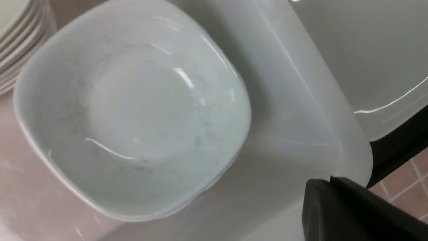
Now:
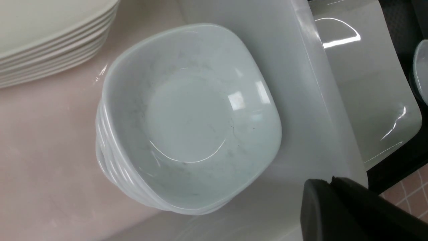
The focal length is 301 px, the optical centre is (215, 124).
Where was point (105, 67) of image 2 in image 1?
hidden
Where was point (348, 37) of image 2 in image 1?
out of view
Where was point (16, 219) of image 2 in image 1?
[24, 226]
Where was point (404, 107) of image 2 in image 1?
out of view
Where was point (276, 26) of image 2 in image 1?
out of view
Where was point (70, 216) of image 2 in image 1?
[72, 216]
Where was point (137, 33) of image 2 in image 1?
hidden
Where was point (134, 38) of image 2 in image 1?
hidden
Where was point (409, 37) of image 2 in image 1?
out of view
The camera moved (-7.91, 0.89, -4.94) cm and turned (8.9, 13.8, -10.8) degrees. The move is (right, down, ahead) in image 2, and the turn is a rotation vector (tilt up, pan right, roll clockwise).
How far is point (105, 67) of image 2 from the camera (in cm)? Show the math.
Match in image 1: hidden, so can't triangulate
Depth by eye ≈ 30.4 cm
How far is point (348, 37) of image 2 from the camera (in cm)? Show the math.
Match in image 1: out of view, so can't triangulate
Depth by eye ≈ 46.8 cm
